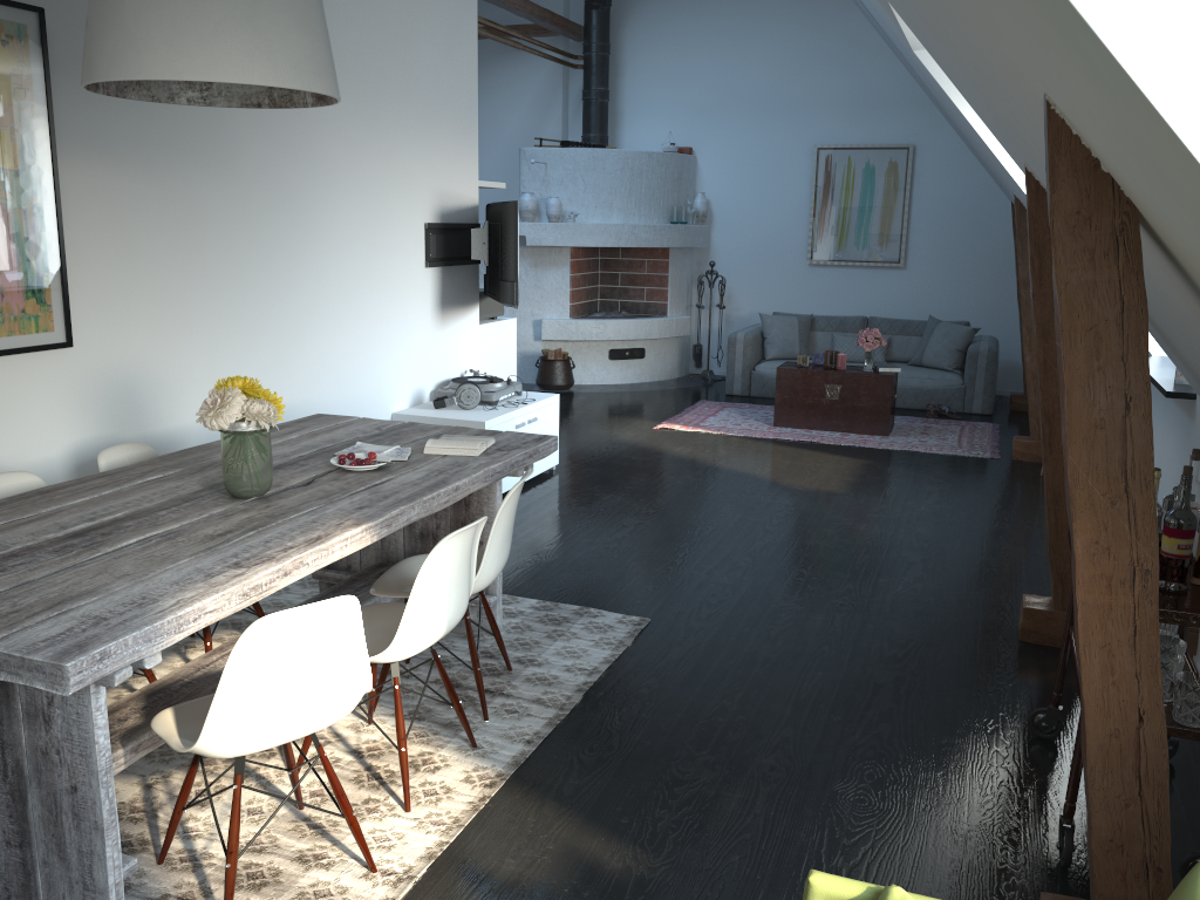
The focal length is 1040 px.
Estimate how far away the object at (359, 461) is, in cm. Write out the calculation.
Opposite edges: (330, 459), (385, 465)
Actual size ≈ 18.9 cm
Apparent size = √((385 − 330)² + (465 − 459)²) = 55 px
Depth = focal length × actual size / apparent size = 1040 × 18.9 / 55 = 357.4 cm
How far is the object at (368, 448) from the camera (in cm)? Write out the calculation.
Opposite edges: (337, 451), (400, 447)
Actual size ≈ 23.3 cm
Apparent size = √((400 − 337)² + (451 − 447)²) = 63 px
Depth = focal length × actual size / apparent size = 1040 × 23.3 / 63 = 384.6 cm
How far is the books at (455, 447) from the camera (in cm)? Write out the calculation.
Opposite edges: (425, 445), (490, 446)
Actual size ≈ 24.5 cm
Apparent size = √((490 − 425)² + (446 − 445)²) = 65 px
Depth = focal length × actual size / apparent size = 1040 × 24.5 / 65 = 392.0 cm
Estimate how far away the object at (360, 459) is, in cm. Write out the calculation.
Opposite edges: (337, 458), (376, 458)
Actual size ≈ 13.5 cm
Apparent size = 376 − 337 = 39 px
Depth = focal length × actual size / apparent size = 1040 × 13.5 / 39 = 360.0 cm
